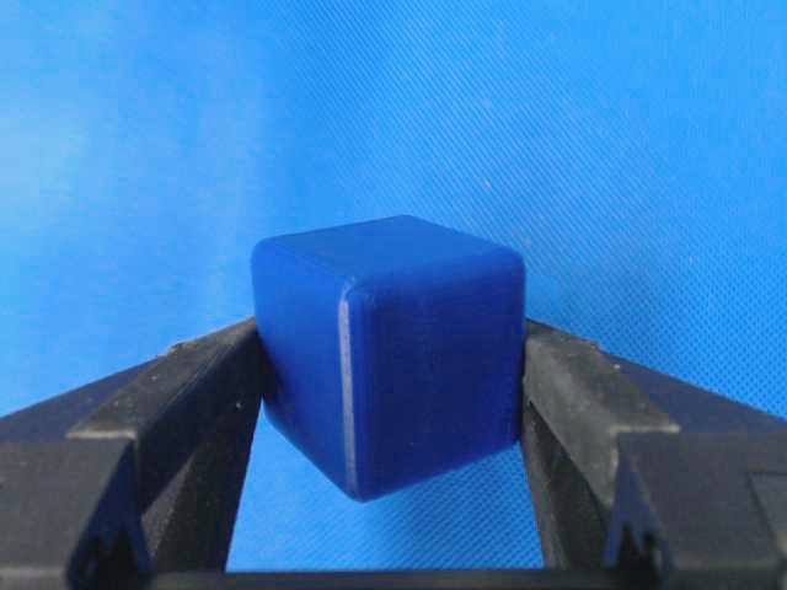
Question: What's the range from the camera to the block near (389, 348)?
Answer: Approximately 4.6 in.

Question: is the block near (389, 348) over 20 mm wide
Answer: yes

